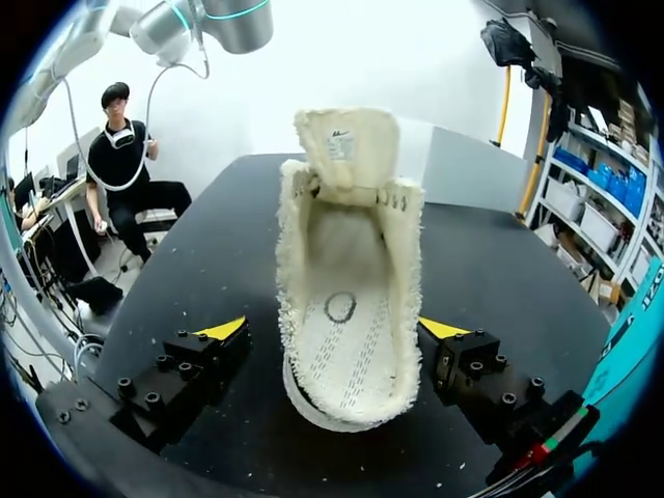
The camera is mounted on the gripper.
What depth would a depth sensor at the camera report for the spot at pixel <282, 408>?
10.0 cm.
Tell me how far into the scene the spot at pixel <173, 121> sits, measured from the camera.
107.4 cm.
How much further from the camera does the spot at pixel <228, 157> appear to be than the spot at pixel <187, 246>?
110.1 cm.
